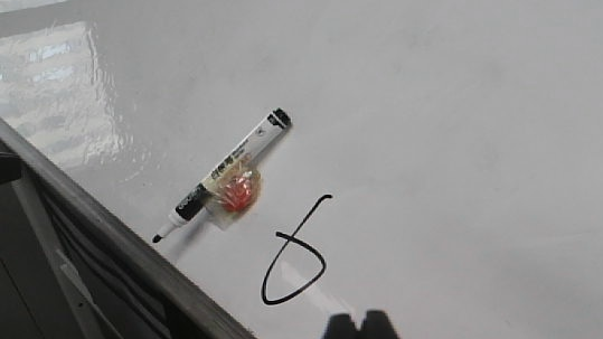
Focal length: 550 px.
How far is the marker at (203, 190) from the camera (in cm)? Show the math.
True span ≈ 14.2 cm
Opposite edges: (152, 239), (285, 114)
Span in the image = √((285 − 152)² + (239 − 114)²) = 183 px
Distance from the camera = focal length × true span / span in the image = 550 × 14.2 / 183 = 42.7 cm
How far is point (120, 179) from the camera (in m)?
0.506
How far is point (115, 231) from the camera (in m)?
0.486
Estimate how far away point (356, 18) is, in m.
0.411
